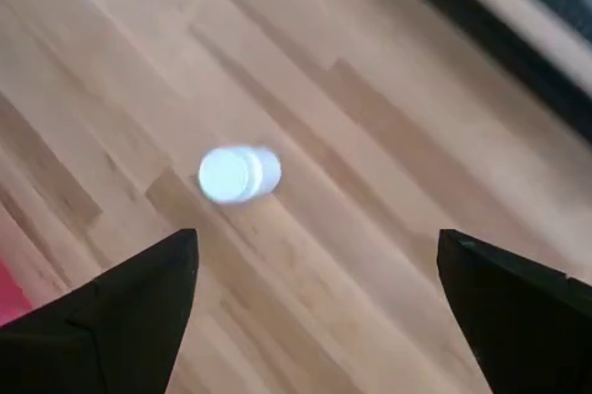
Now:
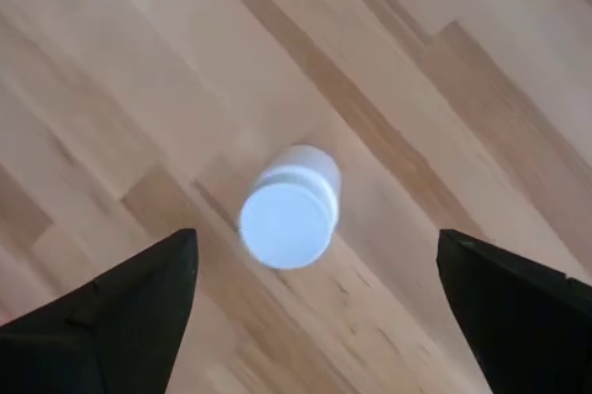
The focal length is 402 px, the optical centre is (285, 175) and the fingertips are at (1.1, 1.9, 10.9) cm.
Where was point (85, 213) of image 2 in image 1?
[122, 204]
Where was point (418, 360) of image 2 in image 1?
[349, 302]
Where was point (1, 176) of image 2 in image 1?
[72, 183]
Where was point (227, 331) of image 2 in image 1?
[213, 288]
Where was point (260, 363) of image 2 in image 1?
[237, 312]
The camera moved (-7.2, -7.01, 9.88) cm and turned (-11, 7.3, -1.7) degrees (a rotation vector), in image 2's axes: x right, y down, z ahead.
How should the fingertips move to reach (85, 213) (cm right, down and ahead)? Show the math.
Same point in image 1: (122, 204)
Lens distortion: small
Corrected for the turn = (122, 204) rotated by (11, -7.3, 1.7) degrees = (58, 120)
Disparity in y = 120 - 213 = -93 px
Pixels from centre = 120 - 175 = -55 px
Depth = (focal length * move down - pixels from centre * move ahead) / disparity = (402 * (-7.01) - (-55) * 9.88) / (-93) = (-2818.02 - (-543.4)) / (-93) = -2274.62 / (-93) = 24.5 cm
Right of the camera = (x - centre x) * depth / focal length = (85 - 285) * 24.5 / 402 = -12.2 cm
Down from the camera = (y - centre y) * depth / focal length = (213 - 175) * 24.5 / 402 = 2.3 cm
From the fingertips = (right, down, depth) - fingertips = (-12.2, 2.3, 24.5) - (1.1, 1.9, 10.9) = (-13.3, 0.4, 13.6) cm
Would the fingertips close on that exact spot? no
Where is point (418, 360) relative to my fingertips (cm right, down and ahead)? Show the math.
Same point in image 1: (349, 302)
Lens distortion: small
Corrected for the turn = (349, 302) rotated by (11, -7.3, 1.7) degrees = (293, 221)
Disparity in y = 221 - 360 = -139 px
Pixels from centre = 221 - 175 = 46 px
Depth = (focal length * move down - pixels from centre * move ahead) / disparity = (402 * (-7.01) - 46 * 9.88) / (-139) = (-2818.02 - 454.48) / (-139) = -3272.5 / (-139) = 23.5 cm
Right of the camera ~ 7.9 cm
Down from the camera ~ 10.9 cm
From the fingertips = (right, down, depth) - fingertips = (7.9, 10.9, 23.5) - (1.1, 1.9, 10.9) = (6.8, 9.0, 12.6) cm
Would the fingertips close on that exact spot? no
